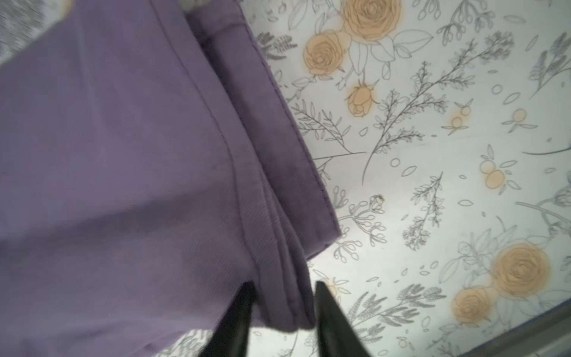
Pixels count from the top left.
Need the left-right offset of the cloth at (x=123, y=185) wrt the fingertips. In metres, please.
Approximately 0.093m left.

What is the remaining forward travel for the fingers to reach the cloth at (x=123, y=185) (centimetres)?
3.8cm or so.

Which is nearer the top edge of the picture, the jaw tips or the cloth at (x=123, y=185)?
The cloth at (x=123, y=185) is nearer the top of the picture than the jaw tips.

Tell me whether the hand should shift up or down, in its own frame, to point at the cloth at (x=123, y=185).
It's up.

